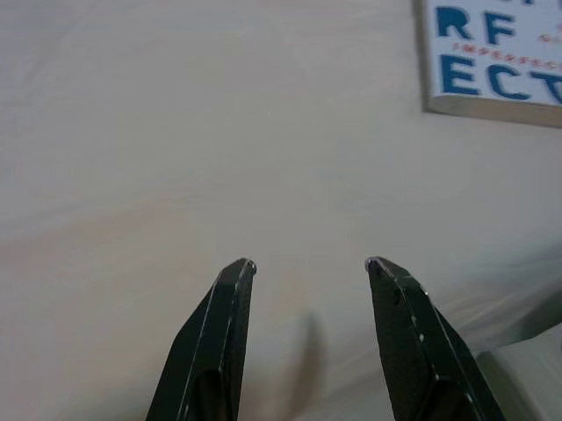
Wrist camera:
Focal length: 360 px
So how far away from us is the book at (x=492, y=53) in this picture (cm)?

The depth is 25.9 cm.

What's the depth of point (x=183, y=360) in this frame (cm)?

Somewhere near 6.8 cm.

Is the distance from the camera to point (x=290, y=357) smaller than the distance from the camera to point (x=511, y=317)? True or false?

true

